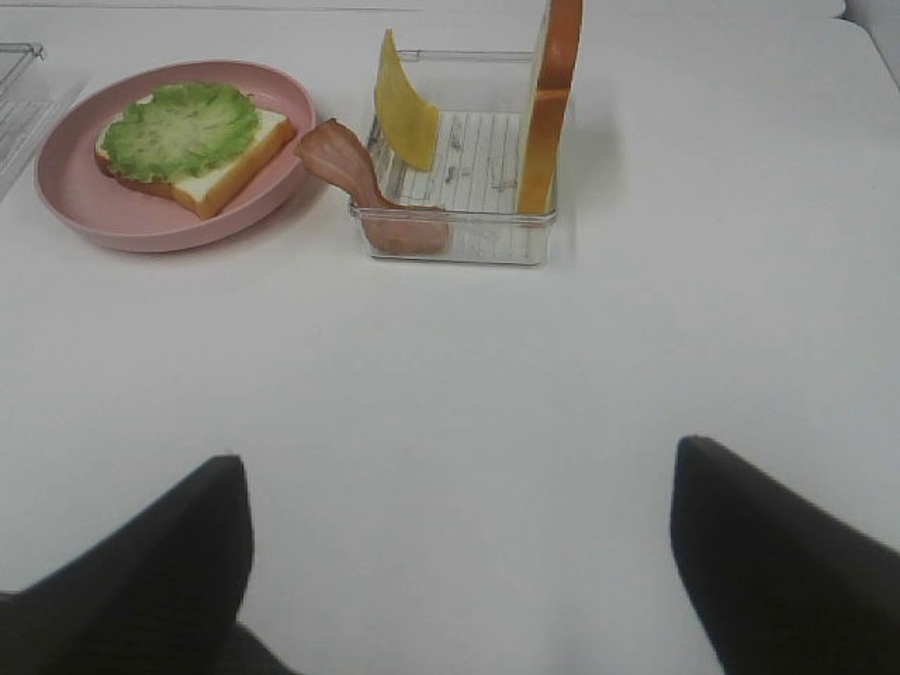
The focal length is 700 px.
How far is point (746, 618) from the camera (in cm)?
9.6
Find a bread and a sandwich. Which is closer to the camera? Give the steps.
Bread: at (560, 28), depth ≈ 40.1 cm
Sandwich: at (189, 144), depth ≈ 52.2 cm
Compare the depths: 40.1 < 52.2
Closer: bread
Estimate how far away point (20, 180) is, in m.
0.545
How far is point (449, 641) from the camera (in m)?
0.323
